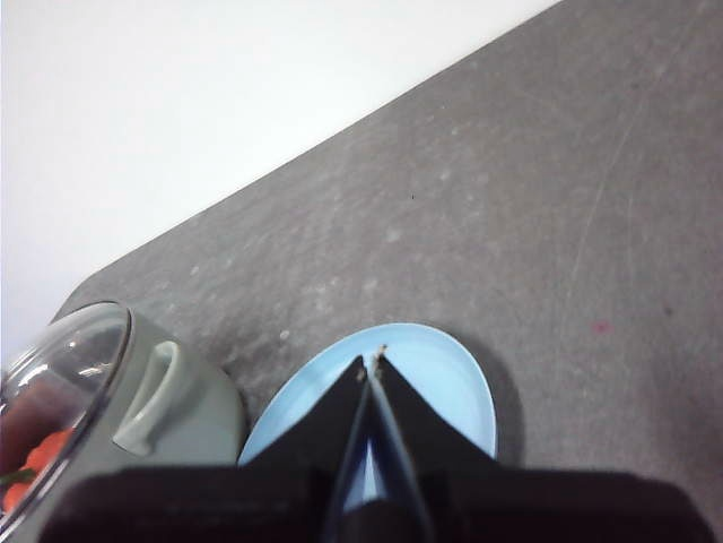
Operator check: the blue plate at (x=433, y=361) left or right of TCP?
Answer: right
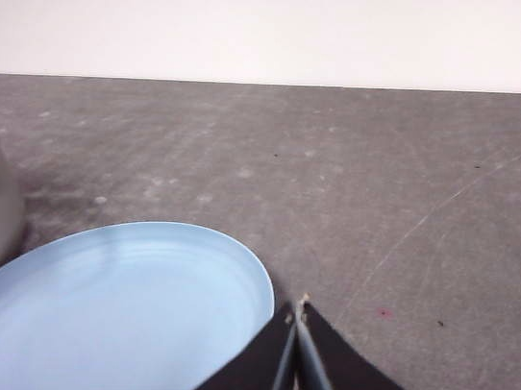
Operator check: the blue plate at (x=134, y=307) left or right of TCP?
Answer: left
